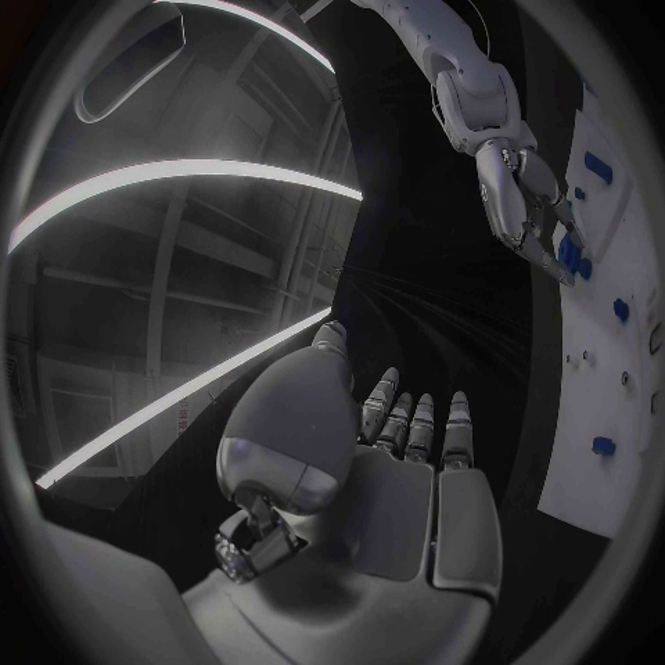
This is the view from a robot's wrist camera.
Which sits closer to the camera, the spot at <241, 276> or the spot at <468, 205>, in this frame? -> the spot at <468, 205>
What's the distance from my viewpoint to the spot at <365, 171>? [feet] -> 3.7 ft
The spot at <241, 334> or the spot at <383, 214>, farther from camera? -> the spot at <241, 334>
